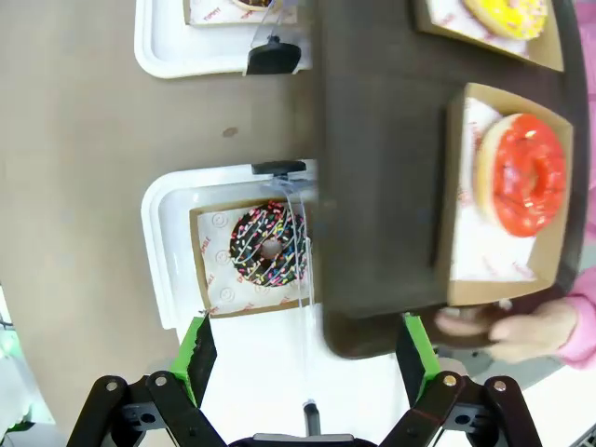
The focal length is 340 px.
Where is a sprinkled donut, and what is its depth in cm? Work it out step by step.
Location: (265, 223)
Edge pixels: (267, 204), (267, 286)
Span in pixels = 286 - 204 = 82 px
True span ~ 9.1 cm
Distance from the camera = focal length * true span / span in pixels = 340 * 9.1 / 82 = 37.7 cm
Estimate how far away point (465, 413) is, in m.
0.092
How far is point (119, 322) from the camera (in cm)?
38.4
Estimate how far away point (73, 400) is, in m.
0.387
